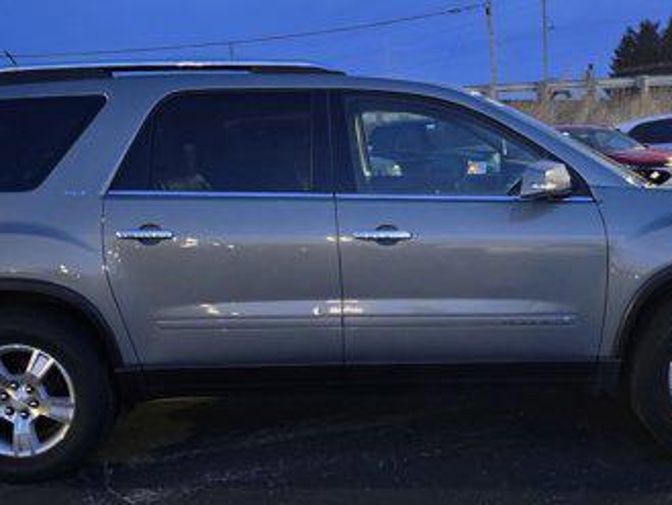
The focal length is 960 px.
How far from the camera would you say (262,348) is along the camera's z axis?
4.26m

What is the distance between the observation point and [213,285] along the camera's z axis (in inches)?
167

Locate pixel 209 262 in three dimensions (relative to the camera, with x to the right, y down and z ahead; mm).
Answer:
(-554, 45, 4222)

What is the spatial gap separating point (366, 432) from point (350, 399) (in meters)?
0.56

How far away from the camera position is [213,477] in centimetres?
439

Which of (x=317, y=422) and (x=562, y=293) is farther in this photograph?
(x=317, y=422)

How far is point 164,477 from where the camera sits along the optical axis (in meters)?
4.43

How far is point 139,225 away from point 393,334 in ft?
3.97

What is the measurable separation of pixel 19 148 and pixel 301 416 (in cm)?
203

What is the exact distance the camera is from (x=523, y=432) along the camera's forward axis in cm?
481

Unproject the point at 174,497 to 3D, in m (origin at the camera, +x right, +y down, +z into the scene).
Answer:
(-0.70, 1.06, 4.17)

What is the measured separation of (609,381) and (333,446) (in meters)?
1.36

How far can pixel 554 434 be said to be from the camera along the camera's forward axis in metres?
4.76

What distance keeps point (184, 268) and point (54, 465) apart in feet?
3.58

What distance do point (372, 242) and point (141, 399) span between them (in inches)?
51.4

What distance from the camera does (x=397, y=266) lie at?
418cm

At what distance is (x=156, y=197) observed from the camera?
4.29 meters

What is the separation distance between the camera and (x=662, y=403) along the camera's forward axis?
4.20 m

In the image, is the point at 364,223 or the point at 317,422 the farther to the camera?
the point at 317,422

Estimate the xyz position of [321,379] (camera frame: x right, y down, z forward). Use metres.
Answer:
(-0.06, 0.57, 4.32)
